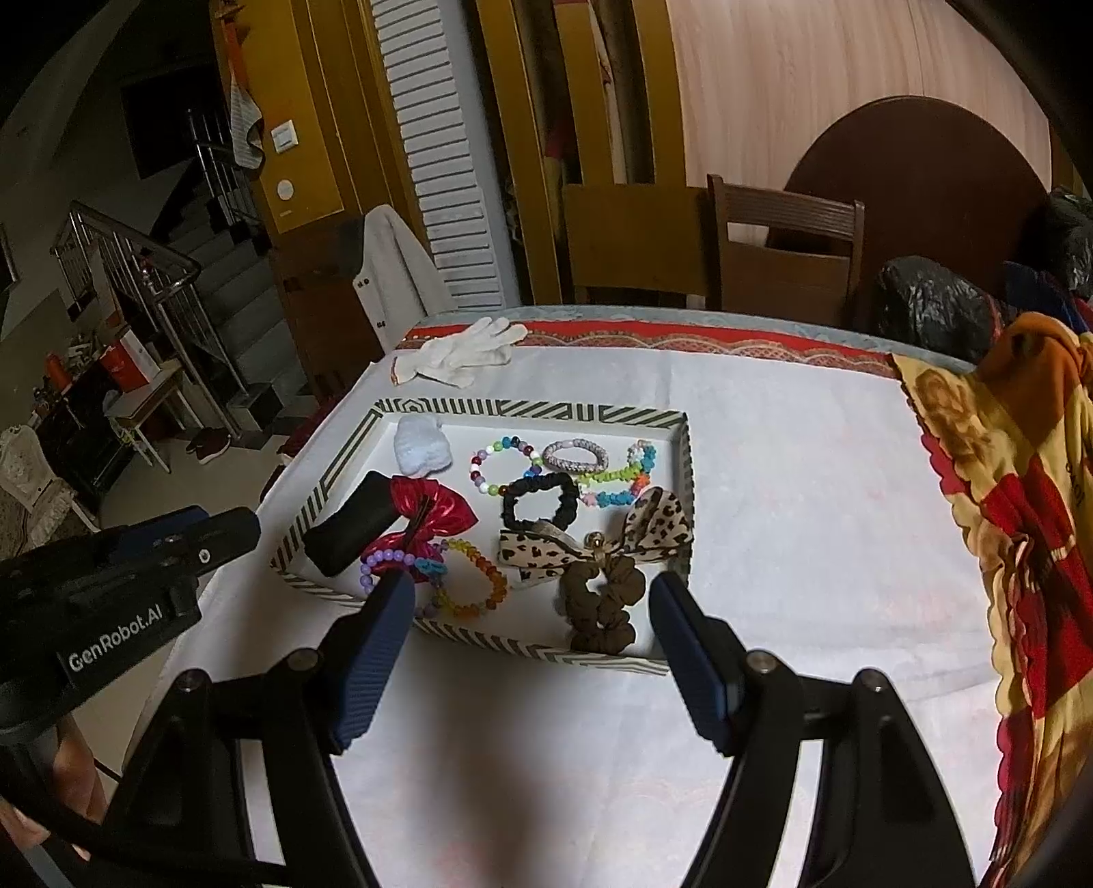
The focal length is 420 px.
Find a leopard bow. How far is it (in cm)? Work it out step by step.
Location: (654, 529)
Edges: (511, 566), (685, 515)
Apparent span = √((685 − 511)² + (566 − 515)²) = 181 px
Physical span ≈ 12.5 cm
Depth = focal length × physical span ÷ apparent span = 420 × 12.5 ÷ 181 = 29.0 cm
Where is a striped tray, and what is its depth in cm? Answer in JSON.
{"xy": [552, 421], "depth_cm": 40.7}
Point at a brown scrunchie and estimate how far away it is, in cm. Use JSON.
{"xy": [601, 624], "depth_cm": 26.3}
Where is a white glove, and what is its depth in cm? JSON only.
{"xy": [445, 358], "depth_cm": 54.3}
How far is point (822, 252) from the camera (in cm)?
74.7
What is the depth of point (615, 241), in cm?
88.5
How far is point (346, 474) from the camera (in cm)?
40.6
